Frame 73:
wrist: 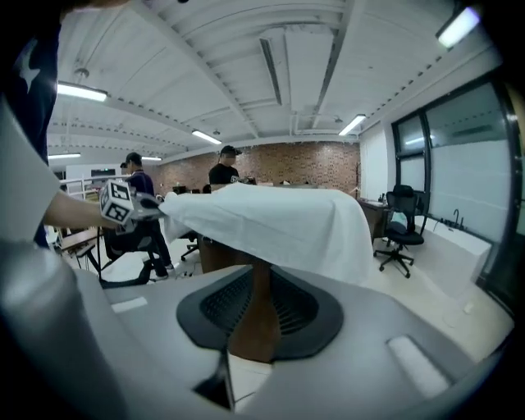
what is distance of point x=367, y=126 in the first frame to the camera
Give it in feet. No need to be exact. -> 8 ft
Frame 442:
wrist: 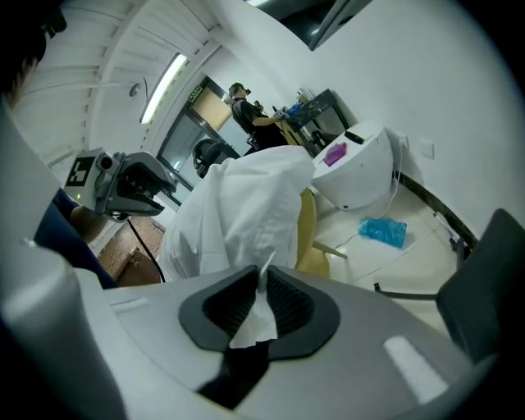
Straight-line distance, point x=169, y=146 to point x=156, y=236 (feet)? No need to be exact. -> 10 ft
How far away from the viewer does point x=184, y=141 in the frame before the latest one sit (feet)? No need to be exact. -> 12 ft
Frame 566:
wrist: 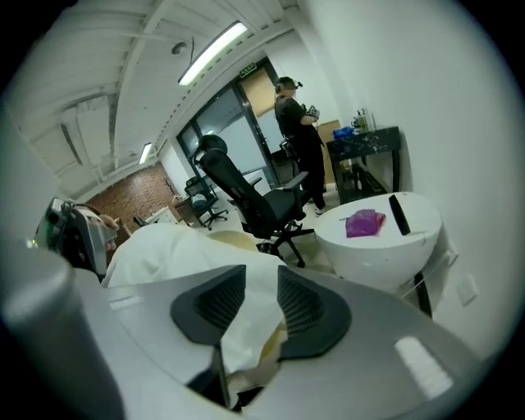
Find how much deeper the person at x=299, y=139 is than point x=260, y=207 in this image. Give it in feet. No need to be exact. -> 1 ft
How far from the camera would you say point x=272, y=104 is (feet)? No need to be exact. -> 7 ft
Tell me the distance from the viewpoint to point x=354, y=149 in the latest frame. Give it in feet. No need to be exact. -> 2 ft
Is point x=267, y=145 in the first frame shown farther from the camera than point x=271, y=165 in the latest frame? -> Yes
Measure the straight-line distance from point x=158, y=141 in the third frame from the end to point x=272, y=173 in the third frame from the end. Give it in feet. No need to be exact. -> 13 ft
